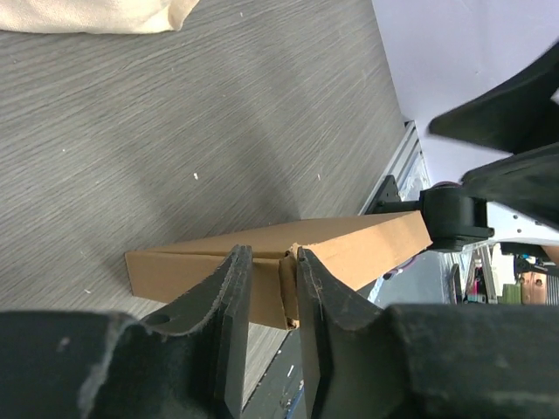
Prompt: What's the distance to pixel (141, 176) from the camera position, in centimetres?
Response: about 23.8 centimetres

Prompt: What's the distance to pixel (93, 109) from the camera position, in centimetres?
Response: about 21.5 centimetres

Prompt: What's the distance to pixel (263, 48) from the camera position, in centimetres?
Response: about 35.2 centimetres

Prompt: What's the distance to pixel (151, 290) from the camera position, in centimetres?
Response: about 21.0 centimetres

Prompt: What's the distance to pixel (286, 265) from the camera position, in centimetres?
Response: about 14.4 centimetres

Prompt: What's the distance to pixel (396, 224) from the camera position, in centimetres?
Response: about 25.7 centimetres

